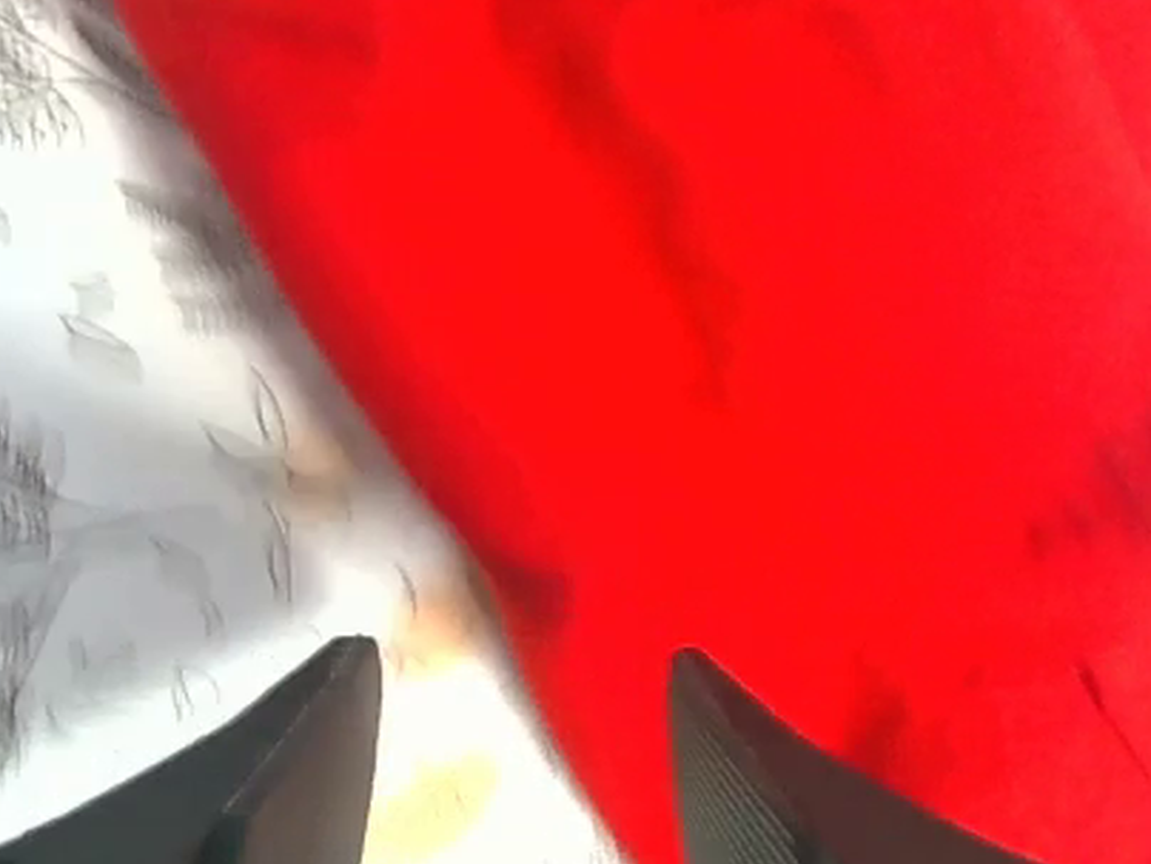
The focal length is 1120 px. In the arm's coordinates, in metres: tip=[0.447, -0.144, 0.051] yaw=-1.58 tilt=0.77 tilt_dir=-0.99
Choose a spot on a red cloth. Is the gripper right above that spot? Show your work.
Red cloth: at (764, 215)
Going straight down, the gripper lands at: (391, 577)
Gap right in the image ~ 0.069 m
Gap up in the image ~ 0.048 m
Image right, in the arm's axes = (cos(yaw), sin(yaw)) = (cos(-1.58), sin(-1.58)) = (-0.009, -1.000)
Image up, in the arm's axes = (-sin(yaw), cos(yaw)) = (1.000, -0.009)
Move = gap right * image right + gap up * image up = 0.069 * (-0.009, -1.000) + 0.048 * (1.000, -0.009) = (0.047, -0.069) m
Goal = tip + move = (0.447, -0.144) + (0.047, -0.069) = (0.494, -0.213) m
Distance to move = sqrt(0.047**2 + (-0.069)**2) = 0.083 m
Lined up (within 0.02 m)? 0.083 >= 0.02, so no
